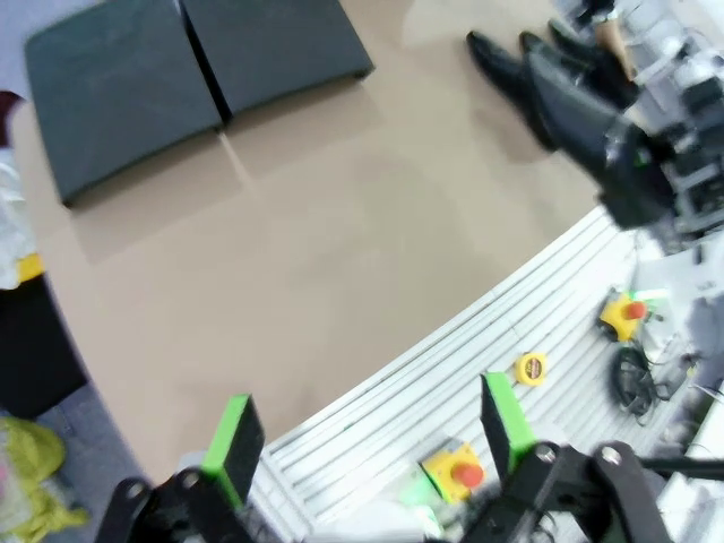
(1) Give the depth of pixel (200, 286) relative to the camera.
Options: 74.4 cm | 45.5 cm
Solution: 45.5 cm
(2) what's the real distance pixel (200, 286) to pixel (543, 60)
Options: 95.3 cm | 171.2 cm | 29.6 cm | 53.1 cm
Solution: 53.1 cm
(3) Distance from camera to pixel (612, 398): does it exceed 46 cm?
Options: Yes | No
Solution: Yes
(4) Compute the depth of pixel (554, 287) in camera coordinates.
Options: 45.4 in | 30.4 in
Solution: 30.4 in
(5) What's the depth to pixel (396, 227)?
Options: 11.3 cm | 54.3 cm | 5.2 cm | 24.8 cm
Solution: 54.3 cm
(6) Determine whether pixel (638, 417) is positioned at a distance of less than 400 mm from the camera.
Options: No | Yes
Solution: No
